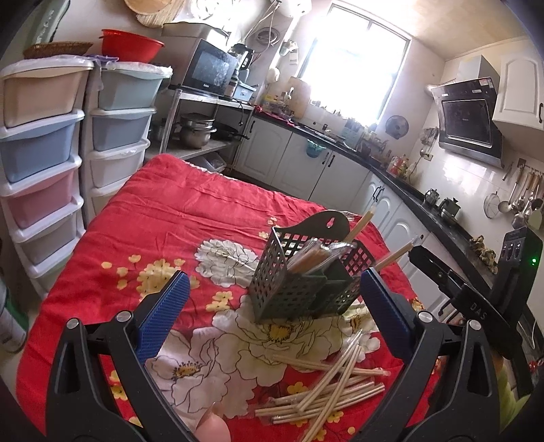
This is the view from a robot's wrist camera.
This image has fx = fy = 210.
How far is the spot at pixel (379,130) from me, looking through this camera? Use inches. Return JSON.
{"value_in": 82.6}
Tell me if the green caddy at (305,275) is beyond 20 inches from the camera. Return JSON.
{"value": false}
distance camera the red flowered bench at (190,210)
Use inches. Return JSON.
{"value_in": 16.8}
